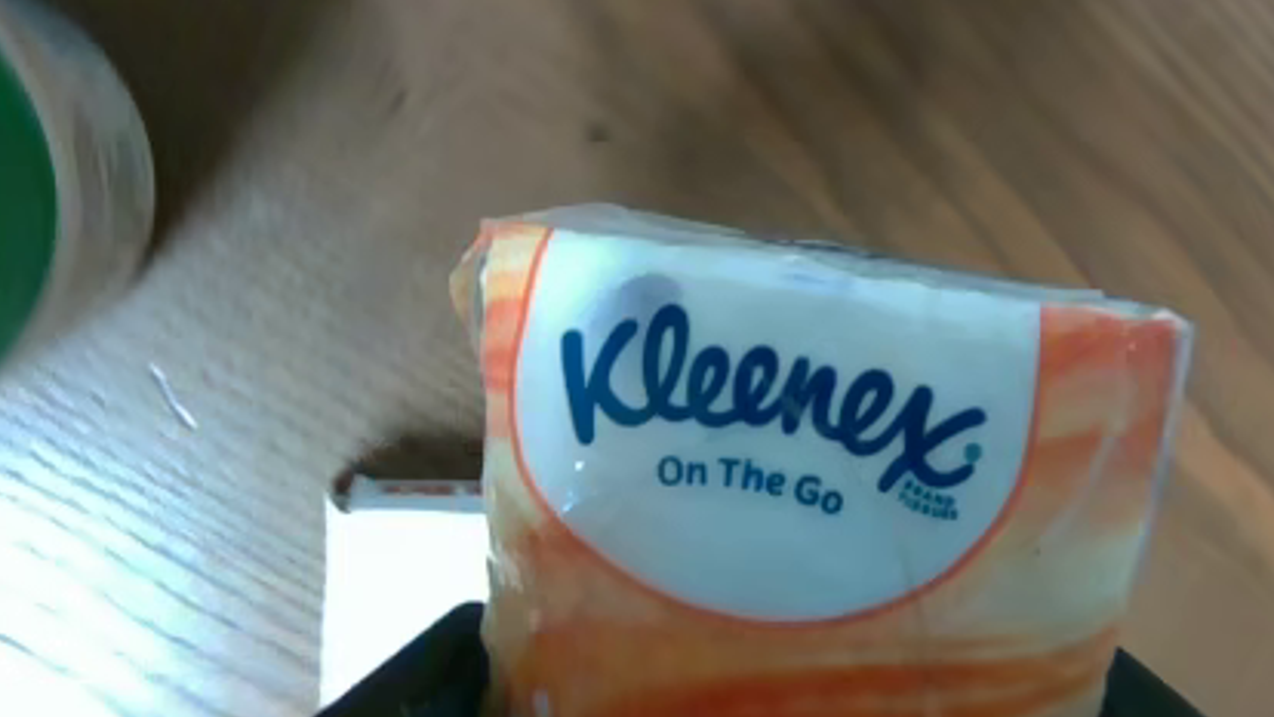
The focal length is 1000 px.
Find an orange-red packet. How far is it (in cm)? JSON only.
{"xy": [829, 441], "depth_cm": 6.7}
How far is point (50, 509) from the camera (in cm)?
17.7
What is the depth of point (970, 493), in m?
0.067
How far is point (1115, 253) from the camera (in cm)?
24.4
